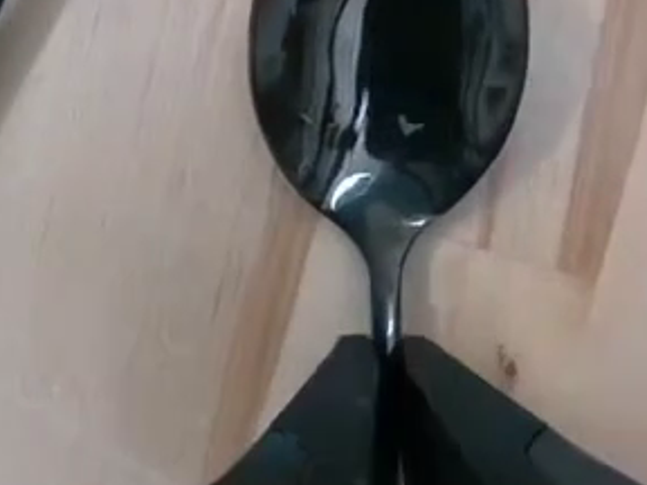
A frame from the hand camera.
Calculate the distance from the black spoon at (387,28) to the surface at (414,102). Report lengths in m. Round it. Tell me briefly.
approx 0.01 m
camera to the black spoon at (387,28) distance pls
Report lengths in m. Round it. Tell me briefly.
Its depth is about 0.09 m.
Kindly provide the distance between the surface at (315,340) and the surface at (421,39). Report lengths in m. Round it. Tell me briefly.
Approximately 0.04 m.
